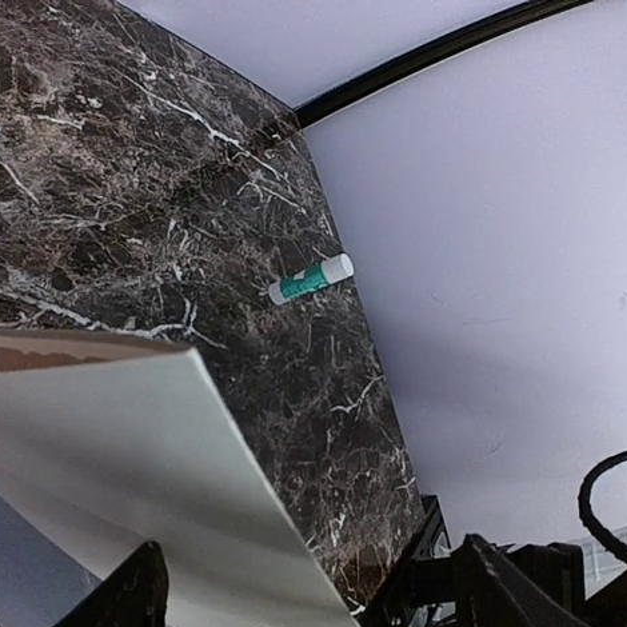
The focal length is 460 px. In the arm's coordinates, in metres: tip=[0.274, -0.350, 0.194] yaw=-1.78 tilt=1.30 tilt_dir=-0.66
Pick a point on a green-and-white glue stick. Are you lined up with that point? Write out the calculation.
Green-and-white glue stick: at (311, 279)
Going straight down, the gripper lands at: (3, 554)
Gap right in the image ≈ 0.197 m
Gap up in the image ≈ 0.289 m
Image right, in the arm's axes = (cos(yaw), sin(yaw)) = (cos(-1.78), sin(-1.78)) = (-0.208, -0.978)
Image up, in the arm's axes = (-sin(yaw), cos(yaw)) = (0.978, -0.208)
Move = gap right × image right + gap up × image up = 0.197 × (-0.208, -0.978) + 0.289 × (0.978, -0.208) = (0.242, -0.253) m
Goal = tip + move = (0.274, -0.350) + (0.242, -0.253) = (0.516, -0.603) m
Distance to move = √(0.242² + (-0.253)²) = 0.350 m
Lined up (within 0.02 m)? 0.350 ≥ 0.02, so no
